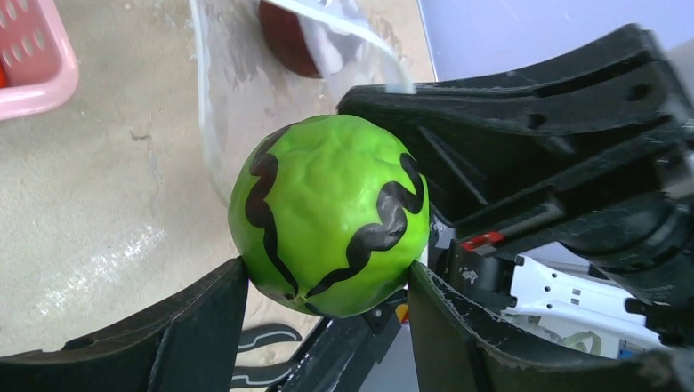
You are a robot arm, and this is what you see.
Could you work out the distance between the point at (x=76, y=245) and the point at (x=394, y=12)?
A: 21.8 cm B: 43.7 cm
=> B
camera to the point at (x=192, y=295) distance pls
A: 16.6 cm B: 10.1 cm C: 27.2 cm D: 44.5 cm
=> B
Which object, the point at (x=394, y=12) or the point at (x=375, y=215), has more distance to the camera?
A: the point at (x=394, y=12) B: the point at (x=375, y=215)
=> A
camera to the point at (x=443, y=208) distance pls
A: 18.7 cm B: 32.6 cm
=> A
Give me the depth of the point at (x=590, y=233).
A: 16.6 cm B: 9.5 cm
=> A
